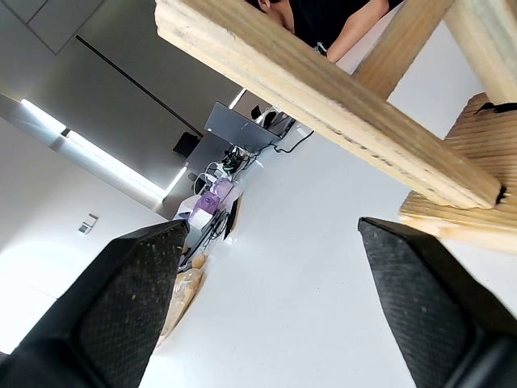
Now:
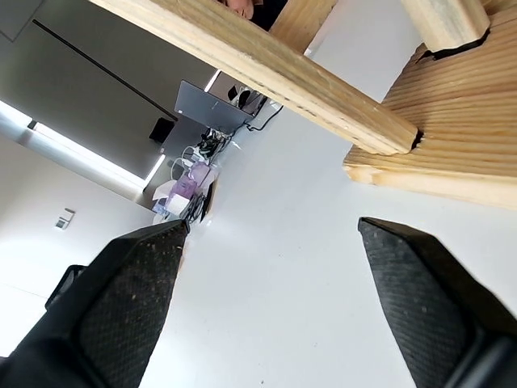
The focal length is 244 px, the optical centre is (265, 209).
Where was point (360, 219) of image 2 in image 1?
on the gripper
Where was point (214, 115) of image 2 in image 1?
[242, 135]
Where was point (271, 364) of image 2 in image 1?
out of view
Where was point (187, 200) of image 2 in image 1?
[210, 216]
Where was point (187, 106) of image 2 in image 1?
[216, 125]
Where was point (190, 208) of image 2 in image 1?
[212, 224]
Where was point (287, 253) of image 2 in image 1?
[327, 287]
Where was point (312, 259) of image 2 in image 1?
[358, 298]
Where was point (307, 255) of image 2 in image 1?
[352, 292]
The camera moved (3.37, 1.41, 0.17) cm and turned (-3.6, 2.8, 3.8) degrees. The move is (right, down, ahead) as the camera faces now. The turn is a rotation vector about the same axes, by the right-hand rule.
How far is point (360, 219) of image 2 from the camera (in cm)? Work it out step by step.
Same point in image 1: it moves with the camera, so can't triangulate
Depth: about 9.8 cm
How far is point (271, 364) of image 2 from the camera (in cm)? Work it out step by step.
Same point in image 1: out of view, so can't triangulate
Depth: about 19.6 cm
